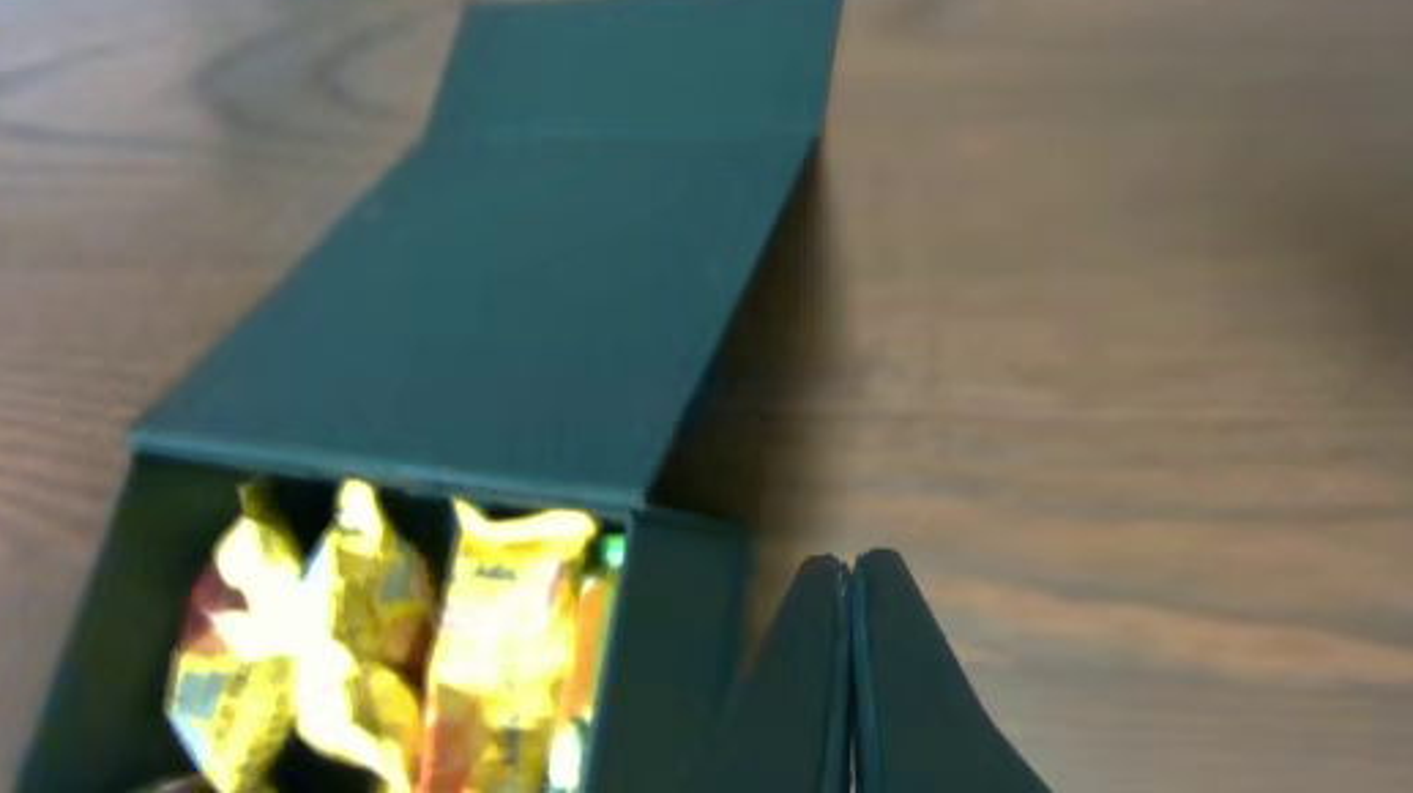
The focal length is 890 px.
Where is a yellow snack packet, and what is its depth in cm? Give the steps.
Position in the image: (504, 641)
Edges: (436, 642), (573, 663)
Apparent span = √((573 − 436)² + (663 − 642)²) = 139 px
Physical span ≈ 4.5 cm
Distance from the camera = focal length × physical span / apparent span = 890 × 4.5 / 139 = 28.8 cm
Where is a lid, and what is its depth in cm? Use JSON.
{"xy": [474, 354], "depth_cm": 29.8}
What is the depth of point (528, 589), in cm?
29.1
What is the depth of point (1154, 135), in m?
0.319
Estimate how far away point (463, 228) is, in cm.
36.9
